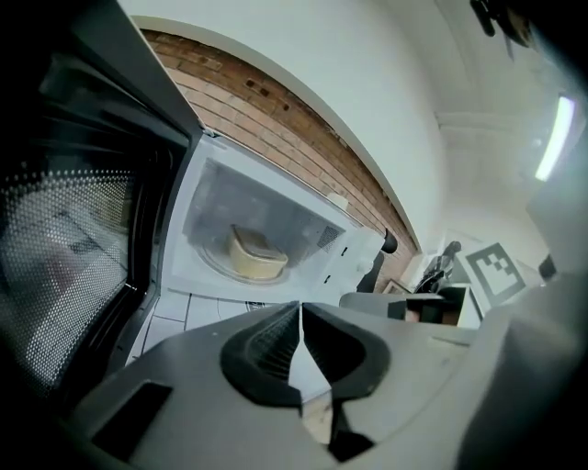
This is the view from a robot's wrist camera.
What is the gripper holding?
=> The gripper isn't holding anything.
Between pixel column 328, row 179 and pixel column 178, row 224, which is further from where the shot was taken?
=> Pixel column 328, row 179.
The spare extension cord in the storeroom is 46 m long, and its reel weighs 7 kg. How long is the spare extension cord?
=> The spare extension cord is 46 m long.
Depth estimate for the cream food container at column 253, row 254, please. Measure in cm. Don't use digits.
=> Twenty-five centimetres.
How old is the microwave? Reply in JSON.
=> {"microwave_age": null, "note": "can't tell from the photo"}
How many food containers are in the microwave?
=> Just one
